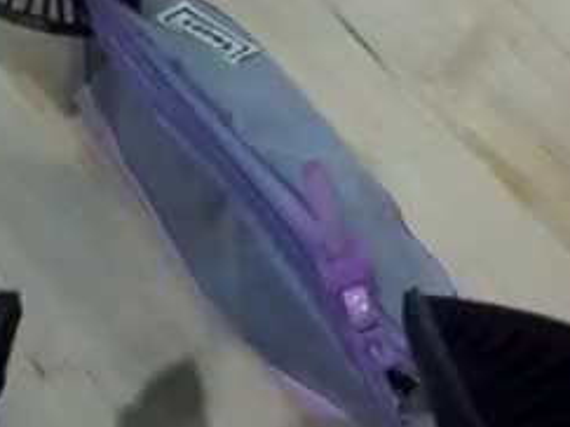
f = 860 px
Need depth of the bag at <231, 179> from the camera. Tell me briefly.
29.5 centimeters, roughly.
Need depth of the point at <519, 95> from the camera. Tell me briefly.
39.9 centimeters, roughly.
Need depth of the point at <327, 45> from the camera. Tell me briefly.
40.5 centimeters, roughly.
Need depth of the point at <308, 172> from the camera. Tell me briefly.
29.3 centimeters, roughly.
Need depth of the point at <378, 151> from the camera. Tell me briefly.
39.5 centimeters, roughly.
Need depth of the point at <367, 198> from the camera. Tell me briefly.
30.4 centimeters, roughly.
